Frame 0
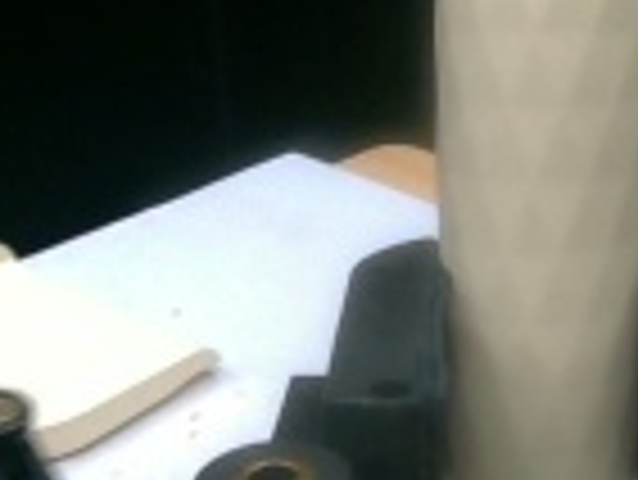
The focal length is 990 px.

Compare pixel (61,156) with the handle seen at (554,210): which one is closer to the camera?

The handle seen at (554,210).

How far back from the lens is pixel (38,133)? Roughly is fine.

39 inches.

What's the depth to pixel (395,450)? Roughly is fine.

3 inches.

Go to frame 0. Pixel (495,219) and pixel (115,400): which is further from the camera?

Pixel (115,400).

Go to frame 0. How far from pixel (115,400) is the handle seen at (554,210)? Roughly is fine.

14 inches.

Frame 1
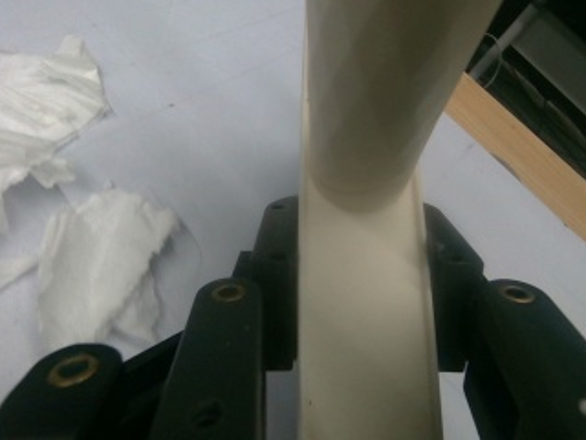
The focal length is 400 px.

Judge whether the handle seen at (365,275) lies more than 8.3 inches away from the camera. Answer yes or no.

No.

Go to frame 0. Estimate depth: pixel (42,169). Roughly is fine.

39 inches.

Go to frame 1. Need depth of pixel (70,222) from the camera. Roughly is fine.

6 inches.

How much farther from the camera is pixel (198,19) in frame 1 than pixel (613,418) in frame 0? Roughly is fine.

6 inches.

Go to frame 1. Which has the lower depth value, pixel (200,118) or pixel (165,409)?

Pixel (165,409).

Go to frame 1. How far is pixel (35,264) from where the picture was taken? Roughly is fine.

6 inches.

